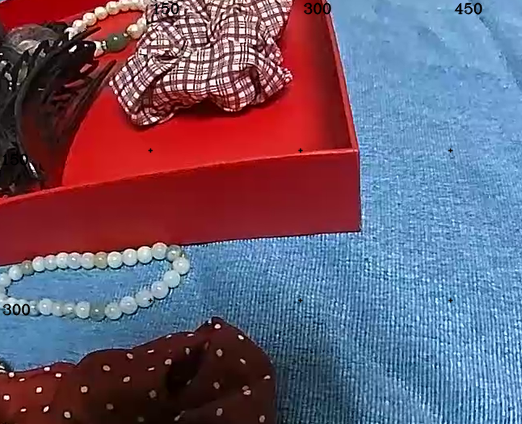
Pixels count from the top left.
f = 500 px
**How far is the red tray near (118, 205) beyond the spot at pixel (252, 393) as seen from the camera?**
It's 45 mm deeper.

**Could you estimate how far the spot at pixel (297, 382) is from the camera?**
Depth: 130 mm.

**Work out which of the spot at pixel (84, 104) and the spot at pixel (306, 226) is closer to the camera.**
The spot at pixel (306, 226) is nearer.

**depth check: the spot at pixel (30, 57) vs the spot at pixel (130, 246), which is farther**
That would be the spot at pixel (30, 57).

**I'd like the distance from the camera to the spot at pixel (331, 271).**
It's 153 mm away.

